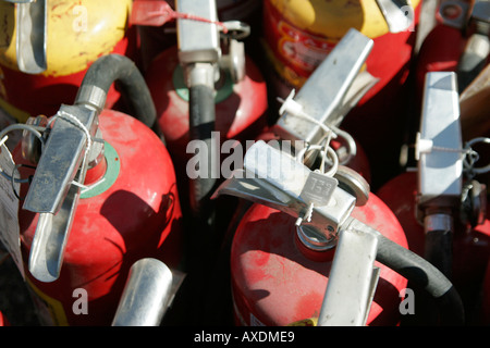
Query: Would a 0.29 m slot accommodate the red fire extinguisher near [307, 246] widthwise? (yes/no)
Result: yes
Query: Width of the metal tag near [318, 188] greater than 0.06 m? (yes/no)
Result: no
Query: For a two-finger grasp, how wide is the black rubber hose near [205, 136]? A rough figure will do.
Result: The physical width of the black rubber hose near [205, 136] comes out to 0.02 m.
